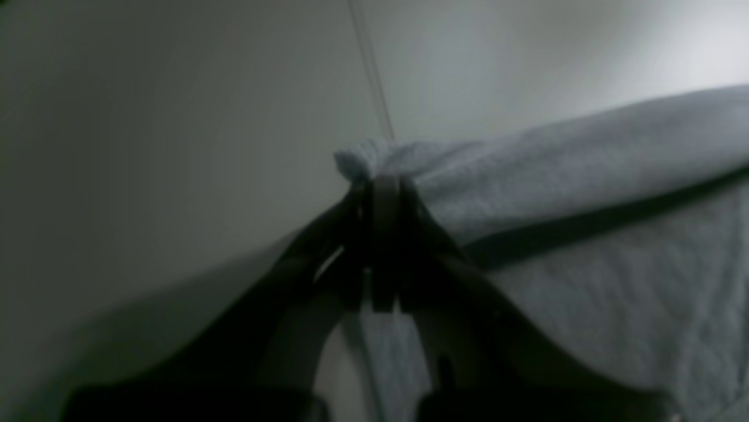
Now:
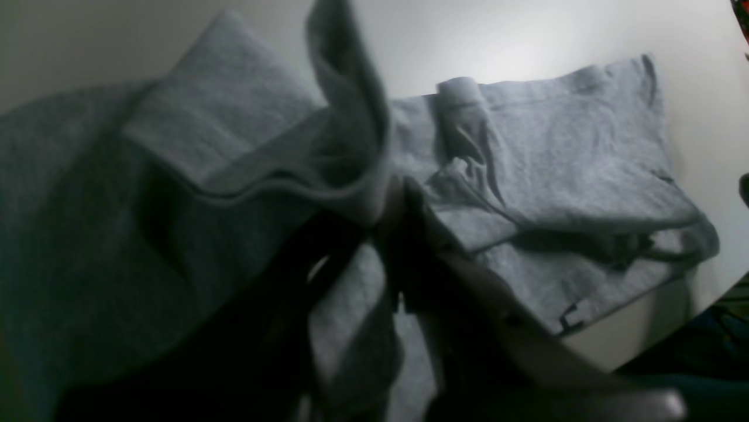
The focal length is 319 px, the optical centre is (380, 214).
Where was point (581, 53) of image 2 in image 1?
out of view
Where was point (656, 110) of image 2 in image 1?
out of view
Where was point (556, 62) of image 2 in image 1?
out of view
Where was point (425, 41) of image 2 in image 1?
out of view
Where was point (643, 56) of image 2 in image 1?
out of view
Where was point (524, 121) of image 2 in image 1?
out of view
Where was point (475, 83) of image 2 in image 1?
out of view
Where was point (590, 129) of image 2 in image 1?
out of view
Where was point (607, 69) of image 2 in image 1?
out of view
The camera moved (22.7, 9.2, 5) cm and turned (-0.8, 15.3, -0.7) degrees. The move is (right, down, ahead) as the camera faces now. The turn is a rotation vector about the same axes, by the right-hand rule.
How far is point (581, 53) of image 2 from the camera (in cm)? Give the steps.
Match in image 1: out of view, so can't triangulate
Estimated depth ≈ 29.3 cm
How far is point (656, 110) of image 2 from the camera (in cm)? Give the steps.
Match in image 1: out of view, so can't triangulate
Estimated depth ≈ 30.6 cm
